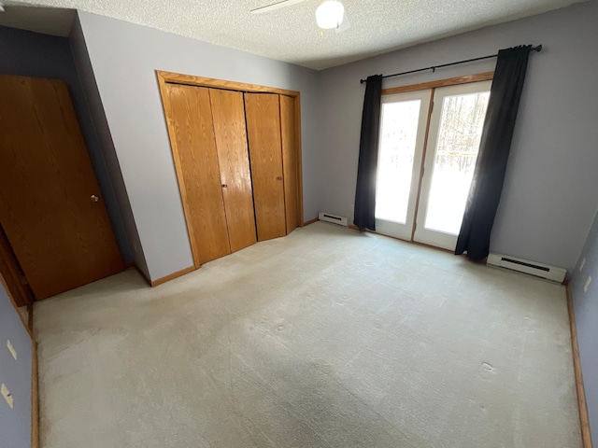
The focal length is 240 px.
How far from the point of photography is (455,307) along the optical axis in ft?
7.02

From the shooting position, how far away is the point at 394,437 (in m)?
1.24

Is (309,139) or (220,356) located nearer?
(220,356)

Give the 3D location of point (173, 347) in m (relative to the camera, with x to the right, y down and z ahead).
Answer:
(-0.94, 0.92, 1.81)

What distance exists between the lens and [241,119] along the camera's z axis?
3.02m

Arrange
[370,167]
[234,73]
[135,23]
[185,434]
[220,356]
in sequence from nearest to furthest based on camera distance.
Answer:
1. [185,434]
2. [220,356]
3. [135,23]
4. [234,73]
5. [370,167]

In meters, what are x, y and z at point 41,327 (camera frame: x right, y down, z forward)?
(-2.17, 0.87, 2.04)

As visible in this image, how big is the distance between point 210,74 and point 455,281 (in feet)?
11.1

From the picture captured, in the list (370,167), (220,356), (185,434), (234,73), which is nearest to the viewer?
(185,434)

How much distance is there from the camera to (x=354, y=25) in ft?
7.30

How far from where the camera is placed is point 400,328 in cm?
194

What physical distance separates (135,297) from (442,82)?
398 cm

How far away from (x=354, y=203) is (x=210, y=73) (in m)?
2.56

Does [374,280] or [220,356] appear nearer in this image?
[220,356]

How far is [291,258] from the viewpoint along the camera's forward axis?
10.2 feet

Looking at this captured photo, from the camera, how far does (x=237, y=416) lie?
4.43ft

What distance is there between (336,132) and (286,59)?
1.22 metres

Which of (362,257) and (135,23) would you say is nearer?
(135,23)

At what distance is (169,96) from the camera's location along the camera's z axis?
2391mm

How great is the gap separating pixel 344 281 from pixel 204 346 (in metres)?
1.44

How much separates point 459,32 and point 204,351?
377 cm

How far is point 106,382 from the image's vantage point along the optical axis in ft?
5.15

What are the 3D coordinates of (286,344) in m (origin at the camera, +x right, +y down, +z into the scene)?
(-0.09, 0.90, 1.81)
